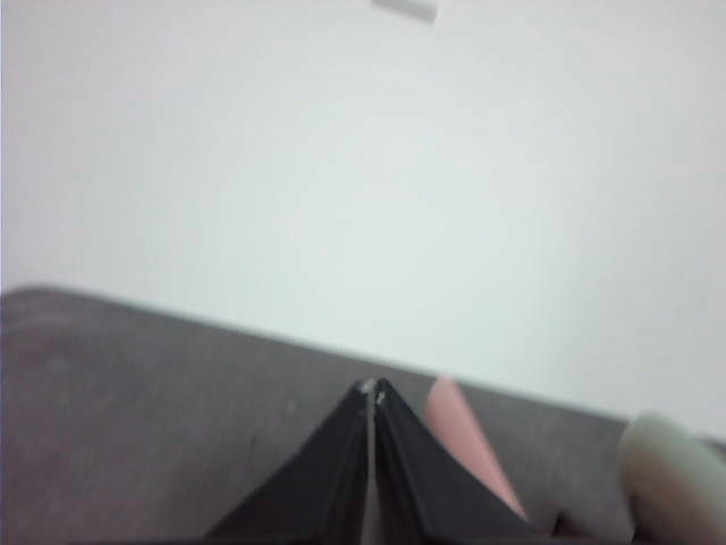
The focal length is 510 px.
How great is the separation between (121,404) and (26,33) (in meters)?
0.476

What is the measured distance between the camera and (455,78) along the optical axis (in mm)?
658

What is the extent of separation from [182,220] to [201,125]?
0.431 feet

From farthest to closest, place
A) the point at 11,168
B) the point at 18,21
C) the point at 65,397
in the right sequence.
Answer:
1. the point at 11,168
2. the point at 18,21
3. the point at 65,397

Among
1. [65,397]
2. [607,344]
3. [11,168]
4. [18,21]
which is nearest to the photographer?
[65,397]

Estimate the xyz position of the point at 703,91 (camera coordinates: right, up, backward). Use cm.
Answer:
(43.4, 23.7, -67.4)

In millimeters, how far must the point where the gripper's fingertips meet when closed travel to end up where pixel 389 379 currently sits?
627

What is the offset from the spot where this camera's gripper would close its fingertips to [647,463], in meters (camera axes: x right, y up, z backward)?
(0.186, -0.100, -0.229)

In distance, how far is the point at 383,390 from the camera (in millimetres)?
113

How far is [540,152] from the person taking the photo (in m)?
0.692

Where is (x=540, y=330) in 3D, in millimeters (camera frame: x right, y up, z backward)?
(254, -87, -777)

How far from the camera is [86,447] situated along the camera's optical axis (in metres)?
0.415

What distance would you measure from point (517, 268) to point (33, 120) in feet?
2.215

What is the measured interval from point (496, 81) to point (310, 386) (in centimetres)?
45.3

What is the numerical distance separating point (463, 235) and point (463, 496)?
669 millimetres

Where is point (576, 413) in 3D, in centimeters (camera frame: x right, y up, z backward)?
(31.8, -21.8, -80.2)

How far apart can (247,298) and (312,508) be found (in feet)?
2.264

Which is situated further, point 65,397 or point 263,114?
point 263,114

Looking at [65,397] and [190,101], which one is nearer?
[65,397]

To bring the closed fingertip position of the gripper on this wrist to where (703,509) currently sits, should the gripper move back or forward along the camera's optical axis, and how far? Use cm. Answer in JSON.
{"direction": "forward", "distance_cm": 18.1}

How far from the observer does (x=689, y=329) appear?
0.778 metres

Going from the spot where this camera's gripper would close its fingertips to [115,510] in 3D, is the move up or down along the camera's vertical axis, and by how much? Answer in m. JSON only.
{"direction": "down", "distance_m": 0.135}

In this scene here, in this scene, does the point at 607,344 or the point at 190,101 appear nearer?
the point at 190,101

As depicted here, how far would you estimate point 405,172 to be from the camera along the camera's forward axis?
0.696 meters

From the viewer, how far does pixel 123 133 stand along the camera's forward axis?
2.188ft

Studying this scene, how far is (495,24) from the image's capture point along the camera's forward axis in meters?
0.641

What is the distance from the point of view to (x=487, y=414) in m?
0.708
